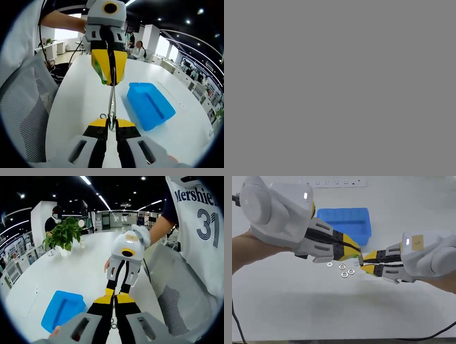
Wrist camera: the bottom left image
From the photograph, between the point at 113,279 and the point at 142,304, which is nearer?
the point at 113,279

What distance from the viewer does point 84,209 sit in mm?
1361

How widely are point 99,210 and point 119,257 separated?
6.437 m

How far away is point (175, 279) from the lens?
0.208m

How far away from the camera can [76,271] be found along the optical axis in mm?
406

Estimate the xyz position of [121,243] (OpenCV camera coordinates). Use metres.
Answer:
(0.019, -0.031, 0.143)

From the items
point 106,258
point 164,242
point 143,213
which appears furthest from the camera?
point 143,213

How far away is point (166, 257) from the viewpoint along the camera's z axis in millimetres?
274

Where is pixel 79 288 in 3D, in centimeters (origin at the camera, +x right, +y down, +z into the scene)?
(-14.3, 12.4, 29.7)

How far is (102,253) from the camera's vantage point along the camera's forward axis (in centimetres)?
59.6

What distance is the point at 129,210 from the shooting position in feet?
16.402

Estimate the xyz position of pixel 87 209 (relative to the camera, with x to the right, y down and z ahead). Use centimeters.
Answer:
(-64.4, -130.2, 156.0)

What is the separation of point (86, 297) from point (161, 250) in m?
0.392

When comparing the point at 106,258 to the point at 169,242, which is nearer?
the point at 106,258

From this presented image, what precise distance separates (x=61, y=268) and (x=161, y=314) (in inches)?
23.23

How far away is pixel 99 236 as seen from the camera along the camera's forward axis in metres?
1.263

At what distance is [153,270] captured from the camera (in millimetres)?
334

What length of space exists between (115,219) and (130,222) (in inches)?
48.70

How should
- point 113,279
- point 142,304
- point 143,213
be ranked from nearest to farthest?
point 113,279, point 142,304, point 143,213

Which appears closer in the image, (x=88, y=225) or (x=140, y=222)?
(x=88, y=225)

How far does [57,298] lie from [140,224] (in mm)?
6301

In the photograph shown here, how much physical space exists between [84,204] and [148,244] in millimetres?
1833

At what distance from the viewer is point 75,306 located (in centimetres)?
21.1
